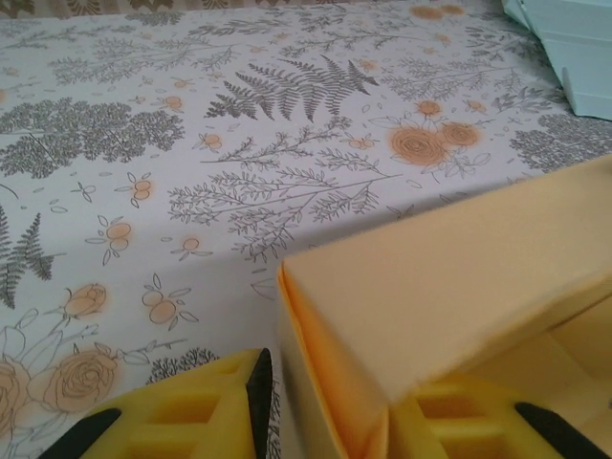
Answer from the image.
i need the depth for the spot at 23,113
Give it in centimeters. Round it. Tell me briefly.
The spot at 23,113 appears at a camera distance of 27 cm.

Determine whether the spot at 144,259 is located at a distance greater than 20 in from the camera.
Nope.

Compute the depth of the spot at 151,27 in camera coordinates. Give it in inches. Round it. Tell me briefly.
In camera coordinates, the spot at 151,27 has a depth of 15 in.

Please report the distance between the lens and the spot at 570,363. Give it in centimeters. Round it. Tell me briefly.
The distance from the camera to the spot at 570,363 is 17 cm.

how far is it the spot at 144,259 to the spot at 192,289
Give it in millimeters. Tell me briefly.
Taking depth into account, the spot at 144,259 and the spot at 192,289 are 34 mm apart.

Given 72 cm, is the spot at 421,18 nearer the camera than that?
Yep.

